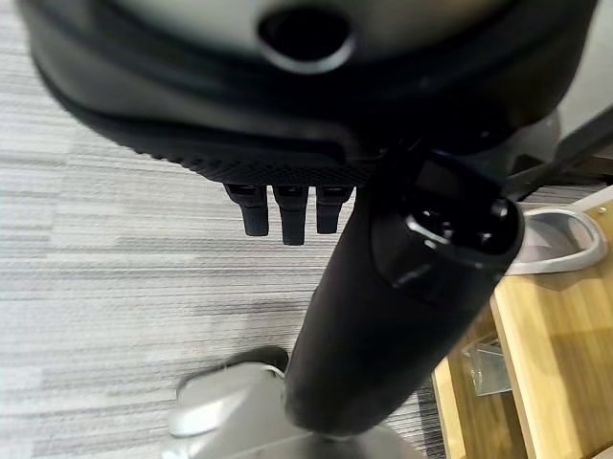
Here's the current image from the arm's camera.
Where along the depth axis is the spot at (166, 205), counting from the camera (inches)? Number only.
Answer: 23.1
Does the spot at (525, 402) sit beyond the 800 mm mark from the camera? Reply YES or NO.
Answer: NO
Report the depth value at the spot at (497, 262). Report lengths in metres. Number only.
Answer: 0.056
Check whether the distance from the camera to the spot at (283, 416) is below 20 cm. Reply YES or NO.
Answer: YES
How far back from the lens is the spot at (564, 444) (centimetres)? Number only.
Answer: 34.2
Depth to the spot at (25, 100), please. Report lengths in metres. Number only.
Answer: 0.569
